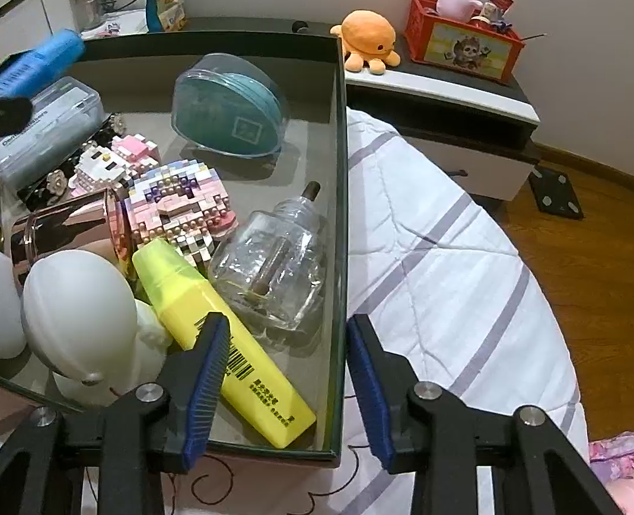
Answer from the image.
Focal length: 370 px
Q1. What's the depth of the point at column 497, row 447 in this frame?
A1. 0.066 m

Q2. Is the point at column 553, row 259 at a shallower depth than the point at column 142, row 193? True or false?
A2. False

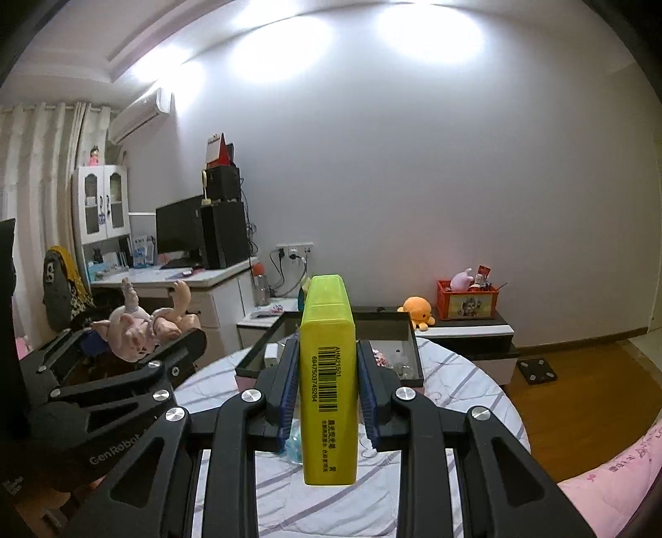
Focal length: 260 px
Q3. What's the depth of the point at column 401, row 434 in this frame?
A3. 0.064 m

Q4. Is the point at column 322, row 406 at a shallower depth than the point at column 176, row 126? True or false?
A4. True

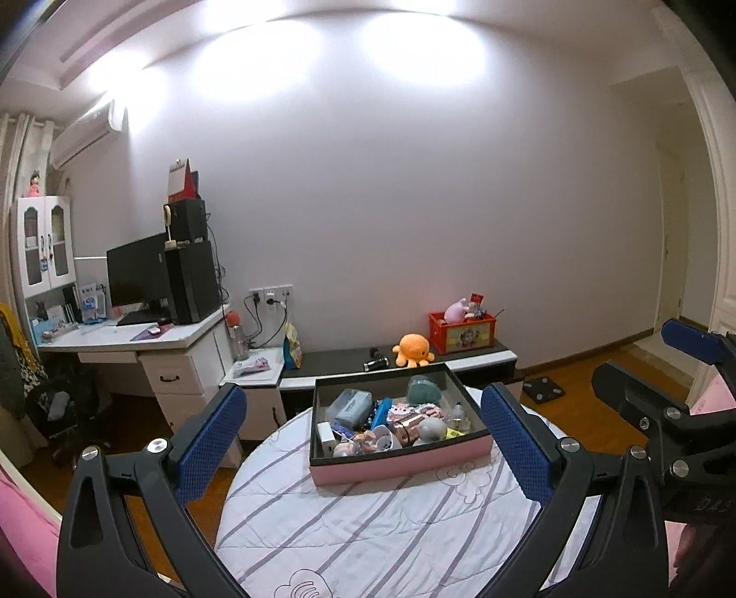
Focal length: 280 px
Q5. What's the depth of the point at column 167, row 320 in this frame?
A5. 1.182 m

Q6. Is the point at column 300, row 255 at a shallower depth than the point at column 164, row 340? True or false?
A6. False

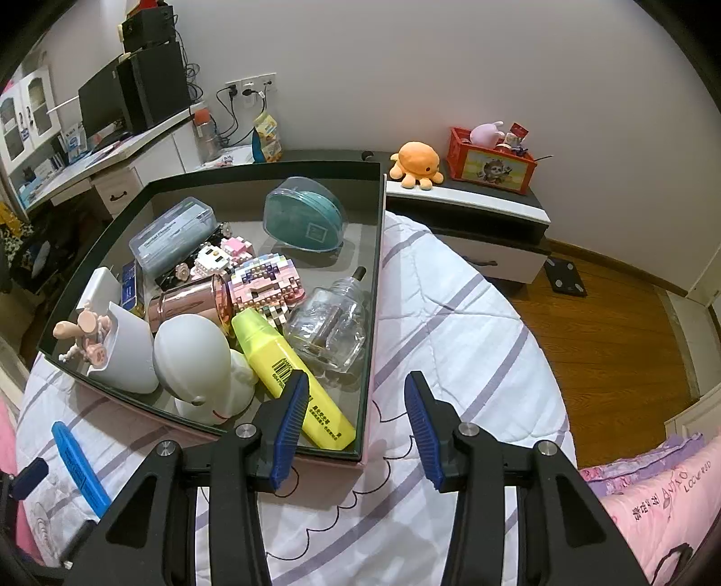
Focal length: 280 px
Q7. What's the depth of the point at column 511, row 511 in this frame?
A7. 0.112 m

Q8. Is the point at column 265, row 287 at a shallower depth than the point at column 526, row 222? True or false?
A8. True

